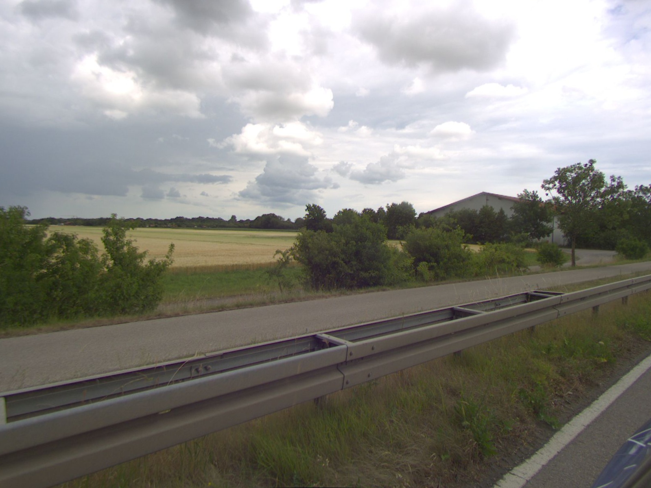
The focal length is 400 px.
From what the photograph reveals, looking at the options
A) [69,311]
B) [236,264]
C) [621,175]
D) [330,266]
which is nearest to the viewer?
[69,311]

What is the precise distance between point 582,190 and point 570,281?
41.6 feet

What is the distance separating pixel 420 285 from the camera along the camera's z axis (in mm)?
13433

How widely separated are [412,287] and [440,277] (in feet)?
11.8

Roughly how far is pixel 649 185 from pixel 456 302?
56.6 meters

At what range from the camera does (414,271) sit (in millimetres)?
16391

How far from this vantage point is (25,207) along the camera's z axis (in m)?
7.72

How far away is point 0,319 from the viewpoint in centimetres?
673

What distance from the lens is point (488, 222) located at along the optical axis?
219 feet

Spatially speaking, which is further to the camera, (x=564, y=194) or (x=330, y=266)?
(x=564, y=194)

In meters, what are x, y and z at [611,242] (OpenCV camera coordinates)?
(45.34, -0.14, 65.03)

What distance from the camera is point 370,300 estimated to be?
32.0 ft

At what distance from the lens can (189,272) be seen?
22.0 meters

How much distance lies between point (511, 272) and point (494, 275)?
8.57 feet

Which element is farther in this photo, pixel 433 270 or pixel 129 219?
pixel 433 270

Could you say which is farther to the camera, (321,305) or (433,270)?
(433,270)

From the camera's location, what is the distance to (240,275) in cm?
2154

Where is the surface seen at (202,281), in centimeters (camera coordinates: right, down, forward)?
(-595, 176, 1946)

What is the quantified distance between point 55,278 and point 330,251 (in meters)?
7.21

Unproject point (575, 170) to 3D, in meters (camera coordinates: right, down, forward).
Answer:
(15.88, -4.52, 26.01)

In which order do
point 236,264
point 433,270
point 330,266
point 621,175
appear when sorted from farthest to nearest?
point 621,175 → point 236,264 → point 433,270 → point 330,266

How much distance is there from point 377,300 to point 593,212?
21082 millimetres

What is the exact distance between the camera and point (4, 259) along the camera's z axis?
22.2ft
